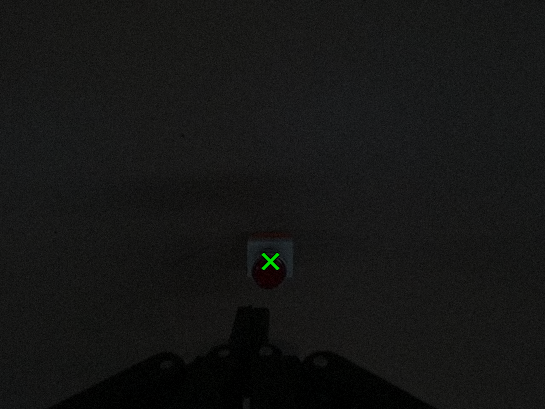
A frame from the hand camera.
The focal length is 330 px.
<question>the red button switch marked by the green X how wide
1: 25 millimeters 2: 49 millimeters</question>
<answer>1: 25 millimeters</answer>
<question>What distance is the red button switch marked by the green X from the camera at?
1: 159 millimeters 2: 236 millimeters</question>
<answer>2: 236 millimeters</answer>
